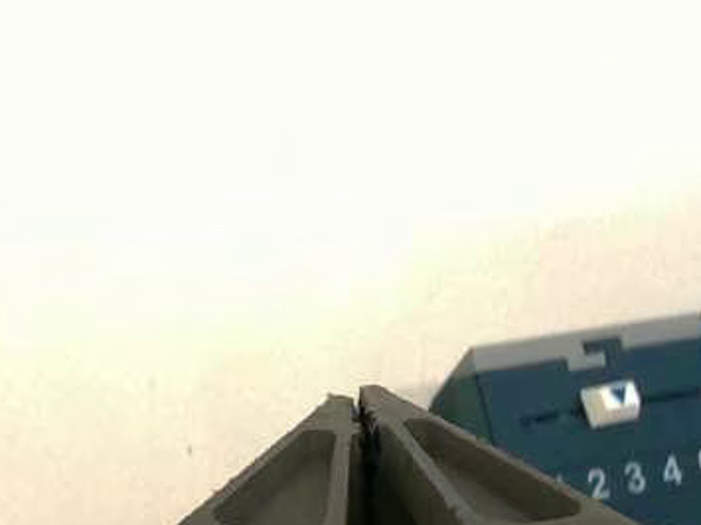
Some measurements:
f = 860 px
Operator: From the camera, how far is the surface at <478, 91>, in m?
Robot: 0.502
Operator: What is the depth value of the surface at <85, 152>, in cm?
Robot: 45.6
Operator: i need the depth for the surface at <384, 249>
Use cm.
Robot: 45.3
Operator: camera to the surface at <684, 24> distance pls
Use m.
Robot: 0.539
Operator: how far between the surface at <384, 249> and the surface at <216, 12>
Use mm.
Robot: 179
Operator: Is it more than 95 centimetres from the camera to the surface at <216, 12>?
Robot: No
